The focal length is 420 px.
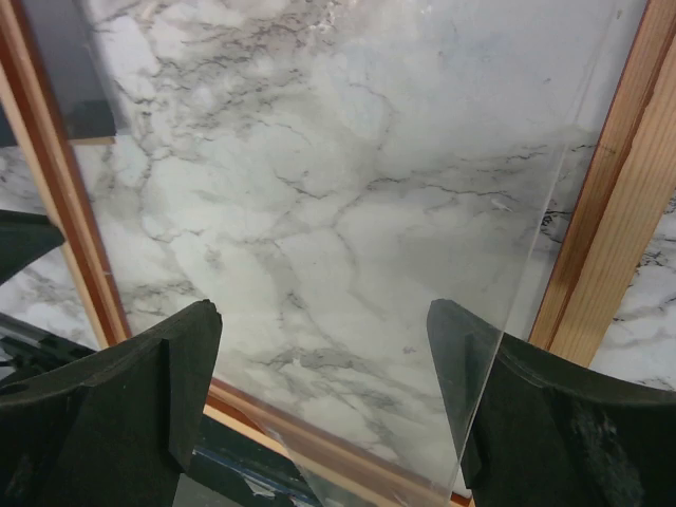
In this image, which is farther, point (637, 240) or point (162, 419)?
point (637, 240)

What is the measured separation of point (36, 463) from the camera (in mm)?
60

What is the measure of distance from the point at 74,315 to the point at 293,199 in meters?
0.315

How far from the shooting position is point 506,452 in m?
0.083

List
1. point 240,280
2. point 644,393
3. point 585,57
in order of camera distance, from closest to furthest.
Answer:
point 644,393 → point 585,57 → point 240,280

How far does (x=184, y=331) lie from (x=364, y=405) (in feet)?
0.549

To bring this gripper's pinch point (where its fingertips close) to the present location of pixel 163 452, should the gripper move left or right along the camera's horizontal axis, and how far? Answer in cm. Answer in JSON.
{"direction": "left", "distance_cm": 3.8}

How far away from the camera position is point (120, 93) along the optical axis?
0.748 feet

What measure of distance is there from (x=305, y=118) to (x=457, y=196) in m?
0.074

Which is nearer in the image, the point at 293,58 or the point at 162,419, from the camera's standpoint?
the point at 162,419

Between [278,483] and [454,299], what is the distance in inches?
10.51

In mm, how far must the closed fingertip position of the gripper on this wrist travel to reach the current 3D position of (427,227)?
62

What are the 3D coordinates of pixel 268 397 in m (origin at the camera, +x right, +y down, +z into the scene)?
(-0.052, 0.103, 0.301)

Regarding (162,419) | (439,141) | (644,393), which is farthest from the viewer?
(439,141)

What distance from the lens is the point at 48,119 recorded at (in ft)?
0.861

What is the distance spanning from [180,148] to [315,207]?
0.287 feet

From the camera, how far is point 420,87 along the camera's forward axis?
0.154 meters

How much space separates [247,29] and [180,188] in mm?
104

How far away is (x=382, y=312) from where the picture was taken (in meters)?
0.212

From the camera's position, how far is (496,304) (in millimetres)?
180

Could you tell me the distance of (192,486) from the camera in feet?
1.486

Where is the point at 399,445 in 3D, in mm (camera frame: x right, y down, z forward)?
(37, 117, 256)

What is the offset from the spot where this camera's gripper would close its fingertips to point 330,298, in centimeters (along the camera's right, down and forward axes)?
(0.0, 0.3, 7.7)

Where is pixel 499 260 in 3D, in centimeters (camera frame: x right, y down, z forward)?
(6.5, 0.2, 17.1)

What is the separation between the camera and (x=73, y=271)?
0.315 metres

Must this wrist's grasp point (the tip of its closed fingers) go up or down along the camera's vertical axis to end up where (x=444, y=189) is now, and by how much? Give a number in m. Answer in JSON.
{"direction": "up", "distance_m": 0.046}

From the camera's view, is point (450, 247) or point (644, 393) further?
point (450, 247)
